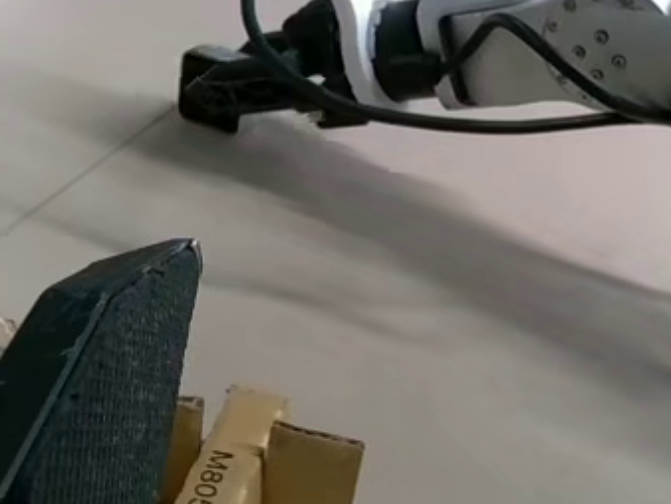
Query: What is the distance between the camera and the spot at (564,419)? Give it in centimeters.
Result: approx. 27.9 centimetres
Query: What is the distance between the camera and the spot at (126,225)? Give it in centimeters.
Result: approx. 34.8 centimetres
Query: What is the distance between the camera and the spot at (499,389)? Give it in centimeters.
Result: approx. 29.0 centimetres
Query: What is the distance between the camera and the spot at (664,493)? Give it in centimeters.
Result: approx. 25.7 centimetres
Query: What is the distance between the camera and the spot at (648,2)? Give it in centimeters.
Result: approx. 28.1 centimetres
Query: What is the distance between the camera and the spot at (8,157)? Give it in centimeters.
Result: approx. 38.2 centimetres
Query: Could you estimate how far the spot at (447,50) is from the camera? Give it in centimeters.
Result: approx. 34.0 centimetres
Query: Not the pixel distance, the real one: how far is the spot at (126,225) from the spot at (564,419)? Give it in centimeters.
Result: approx. 20.0 centimetres
